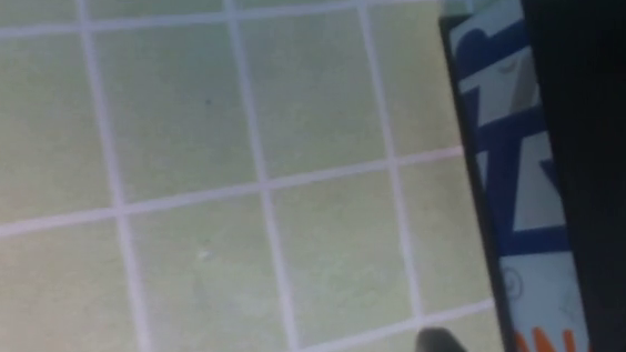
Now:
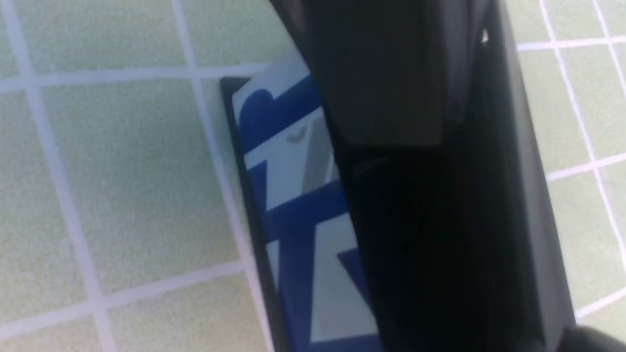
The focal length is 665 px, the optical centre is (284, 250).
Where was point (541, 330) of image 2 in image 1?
out of view
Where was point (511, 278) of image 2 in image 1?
out of view
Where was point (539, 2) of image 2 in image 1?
out of view
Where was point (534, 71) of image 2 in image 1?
out of view
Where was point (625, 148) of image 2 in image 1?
out of view
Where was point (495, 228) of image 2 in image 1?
out of view
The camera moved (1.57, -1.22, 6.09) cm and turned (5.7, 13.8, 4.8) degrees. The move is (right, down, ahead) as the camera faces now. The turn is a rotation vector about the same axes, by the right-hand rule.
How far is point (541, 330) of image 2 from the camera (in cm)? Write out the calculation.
Same point in image 1: out of view, so can't triangulate
Depth by eye ≈ 10.4 cm
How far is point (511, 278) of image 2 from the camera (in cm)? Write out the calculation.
Same point in image 1: out of view, so can't triangulate
Depth by eye ≈ 10.7 cm
